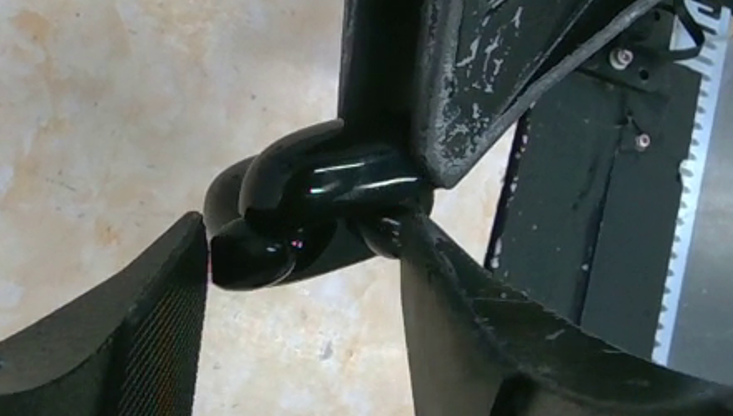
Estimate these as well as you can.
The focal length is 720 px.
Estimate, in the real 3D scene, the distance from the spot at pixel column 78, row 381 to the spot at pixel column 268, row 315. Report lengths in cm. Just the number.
32.2
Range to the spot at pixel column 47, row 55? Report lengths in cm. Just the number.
34.9
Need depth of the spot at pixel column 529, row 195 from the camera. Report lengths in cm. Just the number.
43.9
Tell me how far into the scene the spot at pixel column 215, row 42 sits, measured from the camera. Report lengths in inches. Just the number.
14.9
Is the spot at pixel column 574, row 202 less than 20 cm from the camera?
nope
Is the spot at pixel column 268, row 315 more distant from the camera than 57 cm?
nope
